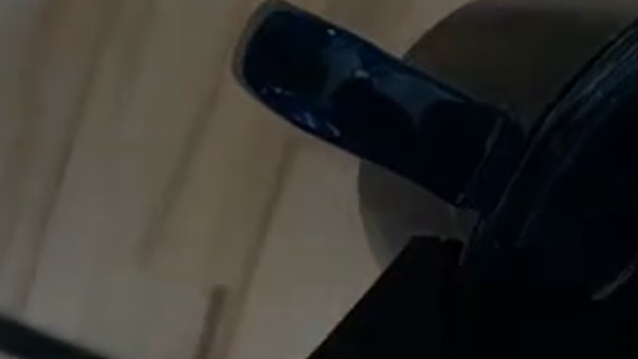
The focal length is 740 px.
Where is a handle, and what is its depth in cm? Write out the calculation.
Pixel: (353, 112)
Edge pixels: (353, 153), (399, 59)
Size in the image = sqrt((399 - 353)^2 + (153 - 59)^2) = 105 px
Physical size ≈ 1.4 cm
Depth = focal length * physical size / size in the image = 740 * 1.4 / 105 = 9.9 cm
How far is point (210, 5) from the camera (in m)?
0.229
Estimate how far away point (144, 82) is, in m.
0.231
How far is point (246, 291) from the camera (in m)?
0.230
